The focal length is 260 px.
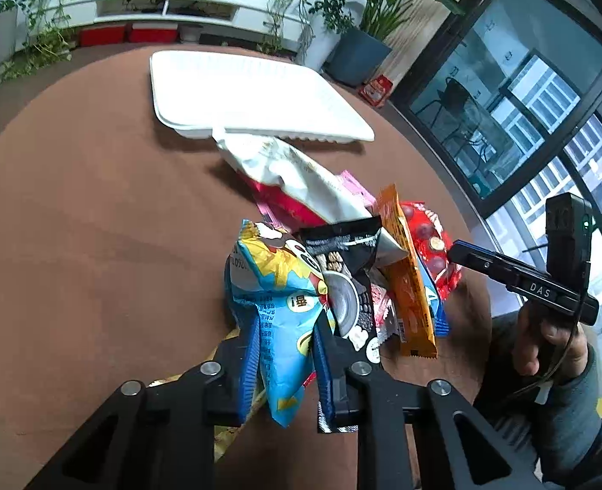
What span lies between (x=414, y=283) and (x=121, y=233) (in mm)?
217

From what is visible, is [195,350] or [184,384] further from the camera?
[195,350]

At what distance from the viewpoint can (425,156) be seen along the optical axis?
2.20 metres

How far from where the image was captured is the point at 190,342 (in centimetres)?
14.6

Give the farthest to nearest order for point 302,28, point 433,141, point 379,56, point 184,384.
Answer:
1. point 433,141
2. point 379,56
3. point 302,28
4. point 184,384

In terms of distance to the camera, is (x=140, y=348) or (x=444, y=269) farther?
(x=444, y=269)

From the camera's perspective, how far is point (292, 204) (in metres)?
0.21

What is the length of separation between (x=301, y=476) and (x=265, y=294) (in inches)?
5.17

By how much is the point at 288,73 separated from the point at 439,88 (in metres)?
2.91

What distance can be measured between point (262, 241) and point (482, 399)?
0.34 m

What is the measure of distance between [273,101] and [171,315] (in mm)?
327

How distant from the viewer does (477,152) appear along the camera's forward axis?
2.38 m

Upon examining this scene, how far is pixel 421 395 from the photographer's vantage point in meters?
0.07

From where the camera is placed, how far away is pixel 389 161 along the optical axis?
0.41 meters

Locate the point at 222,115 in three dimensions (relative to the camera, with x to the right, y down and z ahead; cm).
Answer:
(-9.1, -15.5, 27.9)

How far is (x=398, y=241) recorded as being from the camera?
0.19m

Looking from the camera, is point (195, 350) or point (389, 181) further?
point (389, 181)

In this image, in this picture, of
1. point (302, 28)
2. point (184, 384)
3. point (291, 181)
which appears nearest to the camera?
point (184, 384)

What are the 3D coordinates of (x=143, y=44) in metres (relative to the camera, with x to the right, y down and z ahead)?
(-1.054, -1.404, 1.189)

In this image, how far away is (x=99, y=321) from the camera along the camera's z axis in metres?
0.12

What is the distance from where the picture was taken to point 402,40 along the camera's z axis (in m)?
1.94

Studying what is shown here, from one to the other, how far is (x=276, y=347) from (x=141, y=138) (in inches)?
9.28

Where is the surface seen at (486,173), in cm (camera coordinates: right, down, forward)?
(208.6, -80.1, 235.8)
